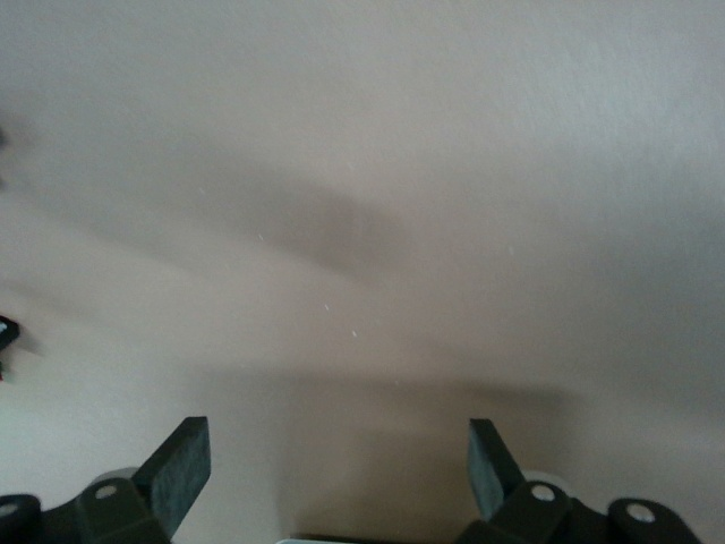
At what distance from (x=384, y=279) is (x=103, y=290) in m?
0.19

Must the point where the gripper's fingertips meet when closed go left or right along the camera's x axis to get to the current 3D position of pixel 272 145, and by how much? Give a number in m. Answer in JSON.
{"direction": "left", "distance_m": 0.040}

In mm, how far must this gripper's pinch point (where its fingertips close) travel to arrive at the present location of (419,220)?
133

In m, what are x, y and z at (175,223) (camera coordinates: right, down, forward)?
(-0.115, -0.032, 0.263)

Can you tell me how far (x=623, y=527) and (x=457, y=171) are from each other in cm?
18.0

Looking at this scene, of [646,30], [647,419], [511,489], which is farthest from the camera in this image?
[647,419]

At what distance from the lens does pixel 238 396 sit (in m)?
0.32

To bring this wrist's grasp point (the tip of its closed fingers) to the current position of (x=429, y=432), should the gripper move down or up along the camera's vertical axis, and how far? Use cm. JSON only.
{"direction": "down", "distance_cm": 5.0}

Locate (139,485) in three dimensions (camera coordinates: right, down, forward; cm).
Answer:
(-5.9, 5.4, 11.3)

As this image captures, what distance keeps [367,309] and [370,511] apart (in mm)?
193

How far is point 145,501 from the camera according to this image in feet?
0.36

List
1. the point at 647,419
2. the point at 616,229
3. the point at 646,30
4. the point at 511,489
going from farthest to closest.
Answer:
the point at 647,419
the point at 616,229
the point at 646,30
the point at 511,489

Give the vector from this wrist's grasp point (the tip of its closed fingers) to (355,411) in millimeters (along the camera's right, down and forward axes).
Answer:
(2, 35, 151)

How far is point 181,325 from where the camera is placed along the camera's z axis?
0.972 ft

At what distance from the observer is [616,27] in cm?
19.9

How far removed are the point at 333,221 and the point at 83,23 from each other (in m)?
0.16

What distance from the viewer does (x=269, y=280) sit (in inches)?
10.79

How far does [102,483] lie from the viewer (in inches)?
4.12

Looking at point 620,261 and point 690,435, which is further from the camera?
point 690,435

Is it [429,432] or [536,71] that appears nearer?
[536,71]

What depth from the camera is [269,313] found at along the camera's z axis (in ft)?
0.94

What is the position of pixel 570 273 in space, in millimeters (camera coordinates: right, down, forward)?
(119, -2, 254)

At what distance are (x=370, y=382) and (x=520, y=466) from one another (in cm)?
13.3

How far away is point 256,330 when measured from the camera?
292mm

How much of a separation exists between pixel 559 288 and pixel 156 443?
32.3 centimetres

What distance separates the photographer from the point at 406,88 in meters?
0.22

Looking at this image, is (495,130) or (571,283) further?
(571,283)
